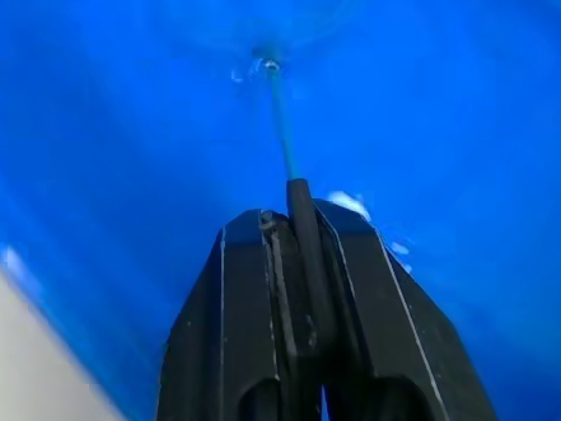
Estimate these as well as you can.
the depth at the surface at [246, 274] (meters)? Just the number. 0.067
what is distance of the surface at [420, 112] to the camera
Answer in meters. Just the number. 0.154
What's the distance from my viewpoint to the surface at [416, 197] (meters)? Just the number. 0.146
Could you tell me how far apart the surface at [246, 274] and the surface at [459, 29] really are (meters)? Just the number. 0.133
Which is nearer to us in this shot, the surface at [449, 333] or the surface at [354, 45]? surface at [449, 333]
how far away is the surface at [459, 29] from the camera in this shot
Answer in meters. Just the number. 0.164
